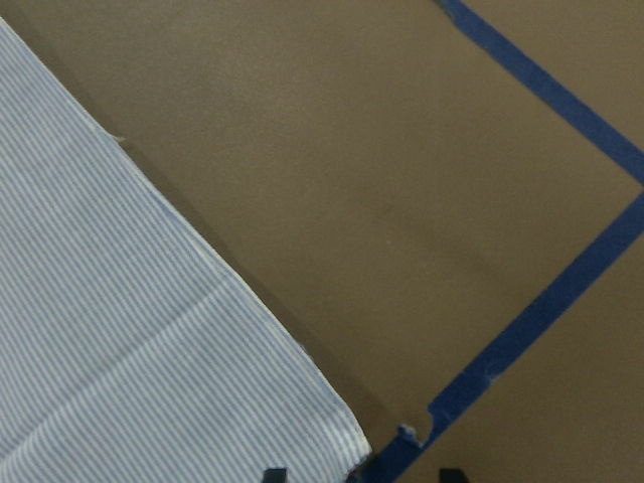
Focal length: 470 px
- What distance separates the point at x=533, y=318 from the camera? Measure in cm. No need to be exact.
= 17
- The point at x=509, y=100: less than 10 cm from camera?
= Nope
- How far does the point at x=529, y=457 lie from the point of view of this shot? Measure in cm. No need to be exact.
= 16
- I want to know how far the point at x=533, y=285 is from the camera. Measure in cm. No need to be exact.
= 17
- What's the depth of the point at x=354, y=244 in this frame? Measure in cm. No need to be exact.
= 18
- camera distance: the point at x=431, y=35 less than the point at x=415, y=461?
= Nope
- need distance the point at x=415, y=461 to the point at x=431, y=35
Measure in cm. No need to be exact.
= 16
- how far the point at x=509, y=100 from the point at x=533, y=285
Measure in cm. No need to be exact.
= 7
